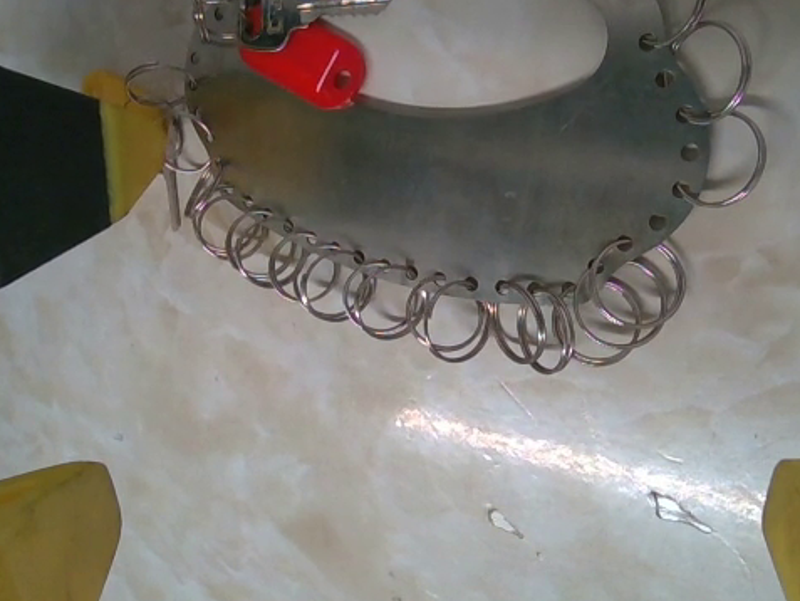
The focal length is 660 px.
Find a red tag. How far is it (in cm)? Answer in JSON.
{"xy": [321, 64], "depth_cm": 20.0}
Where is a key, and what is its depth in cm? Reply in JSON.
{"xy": [275, 9], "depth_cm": 20.6}
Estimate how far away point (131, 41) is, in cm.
24.4
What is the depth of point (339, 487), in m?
0.231
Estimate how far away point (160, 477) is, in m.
0.278
